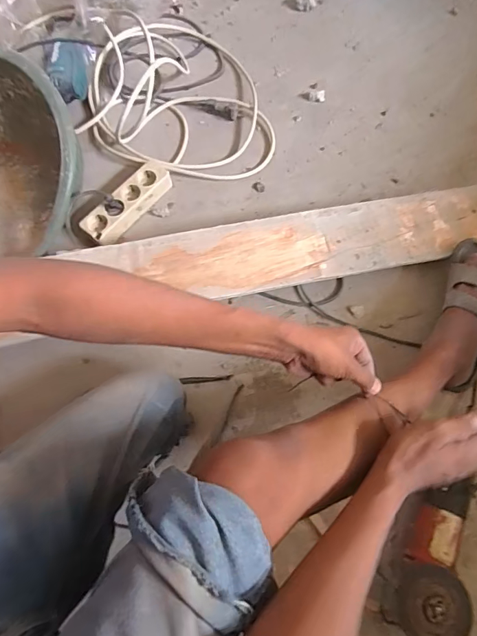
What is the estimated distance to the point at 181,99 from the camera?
3.113 feet

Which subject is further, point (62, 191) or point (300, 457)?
point (62, 191)

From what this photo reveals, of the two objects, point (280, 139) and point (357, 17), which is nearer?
point (280, 139)

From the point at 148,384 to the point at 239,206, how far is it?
0.429 metres

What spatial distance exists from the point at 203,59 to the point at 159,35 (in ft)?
0.371

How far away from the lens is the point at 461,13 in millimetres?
1013

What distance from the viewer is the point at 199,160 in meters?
0.898

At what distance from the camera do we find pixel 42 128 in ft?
3.115

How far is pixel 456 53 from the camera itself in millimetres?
958

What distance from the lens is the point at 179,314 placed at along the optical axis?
0.401 metres

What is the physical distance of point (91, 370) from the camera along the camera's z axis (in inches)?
30.02

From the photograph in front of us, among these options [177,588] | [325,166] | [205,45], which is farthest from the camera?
[205,45]

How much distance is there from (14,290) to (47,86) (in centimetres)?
58.7

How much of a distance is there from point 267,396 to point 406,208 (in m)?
0.440

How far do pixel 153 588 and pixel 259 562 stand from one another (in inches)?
3.33

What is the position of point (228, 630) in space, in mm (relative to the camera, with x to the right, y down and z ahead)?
(-5, 239, 317)

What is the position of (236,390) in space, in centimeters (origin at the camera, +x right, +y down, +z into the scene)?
(0.4, 12.4, 71.5)

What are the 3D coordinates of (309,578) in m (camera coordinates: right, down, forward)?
(0.061, 0.213, 0.332)

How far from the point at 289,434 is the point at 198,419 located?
337 mm

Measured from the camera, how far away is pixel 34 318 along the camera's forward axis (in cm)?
36.8

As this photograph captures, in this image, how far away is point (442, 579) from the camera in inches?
20.37

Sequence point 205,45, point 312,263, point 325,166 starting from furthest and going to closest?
1. point 205,45
2. point 325,166
3. point 312,263

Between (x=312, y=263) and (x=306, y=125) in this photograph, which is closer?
(x=312, y=263)
